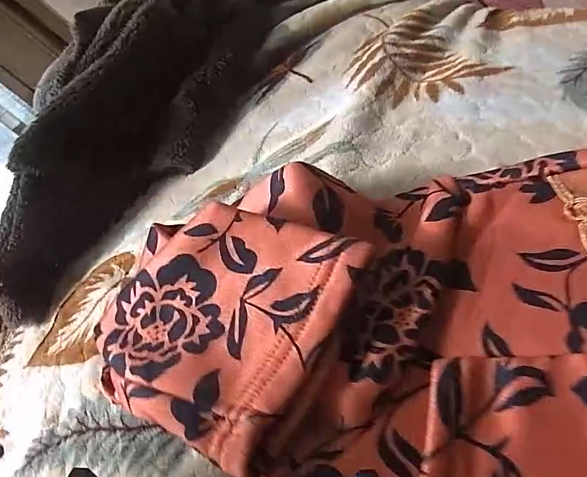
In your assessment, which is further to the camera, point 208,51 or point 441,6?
point 208,51

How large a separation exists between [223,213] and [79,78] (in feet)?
0.936

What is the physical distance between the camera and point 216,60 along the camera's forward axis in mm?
440

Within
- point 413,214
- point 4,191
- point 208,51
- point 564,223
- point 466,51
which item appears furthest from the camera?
point 4,191

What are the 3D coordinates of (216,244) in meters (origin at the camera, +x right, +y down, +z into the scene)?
(-0.039, 0.003, 0.225)

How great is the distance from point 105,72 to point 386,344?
0.372 metres

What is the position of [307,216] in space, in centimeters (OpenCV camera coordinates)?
(0.7, -1.2, 22.8)

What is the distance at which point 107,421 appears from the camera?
268mm

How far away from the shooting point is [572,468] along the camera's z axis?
0.125 metres

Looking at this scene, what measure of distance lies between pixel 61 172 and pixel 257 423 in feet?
1.133

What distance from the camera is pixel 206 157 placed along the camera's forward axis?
424 mm

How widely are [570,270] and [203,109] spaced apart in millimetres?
355

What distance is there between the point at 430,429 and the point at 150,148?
0.382 meters

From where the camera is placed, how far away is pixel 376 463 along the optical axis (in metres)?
0.160

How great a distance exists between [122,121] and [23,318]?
0.226 meters

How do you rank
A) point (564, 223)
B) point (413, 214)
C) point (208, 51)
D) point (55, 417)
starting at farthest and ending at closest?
point (208, 51), point (55, 417), point (413, 214), point (564, 223)

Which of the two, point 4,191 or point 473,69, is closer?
point 473,69

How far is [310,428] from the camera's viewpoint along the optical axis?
0.174 meters

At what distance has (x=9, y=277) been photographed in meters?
0.387

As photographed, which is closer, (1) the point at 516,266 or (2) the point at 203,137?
(1) the point at 516,266

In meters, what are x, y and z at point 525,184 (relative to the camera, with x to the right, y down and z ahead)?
(0.128, -0.037, 0.222)

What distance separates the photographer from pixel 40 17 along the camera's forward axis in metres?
0.884

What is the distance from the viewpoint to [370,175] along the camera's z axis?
0.291 meters
